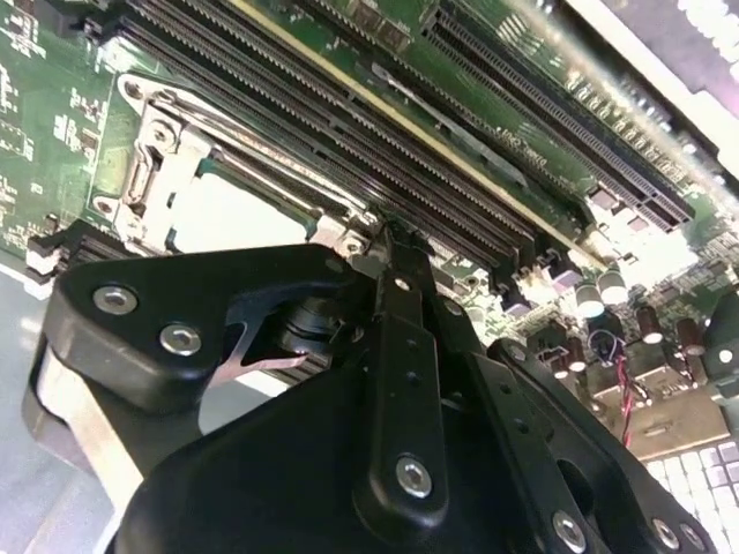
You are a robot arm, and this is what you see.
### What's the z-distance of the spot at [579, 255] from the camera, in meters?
The camera is 0.138 m from the spot at [579, 255].

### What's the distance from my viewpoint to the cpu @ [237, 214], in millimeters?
Close to 153 mm.

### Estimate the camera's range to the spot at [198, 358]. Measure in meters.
It's 0.070 m away.

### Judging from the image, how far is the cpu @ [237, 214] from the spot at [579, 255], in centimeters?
roughly 10.9 cm

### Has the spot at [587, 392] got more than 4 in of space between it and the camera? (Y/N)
Y

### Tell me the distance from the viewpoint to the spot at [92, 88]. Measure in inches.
5.4 in.

